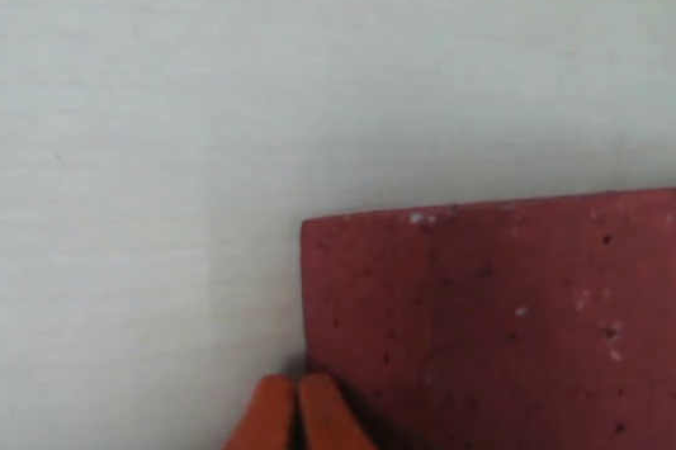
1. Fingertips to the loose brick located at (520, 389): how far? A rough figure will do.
~4 centimeters.
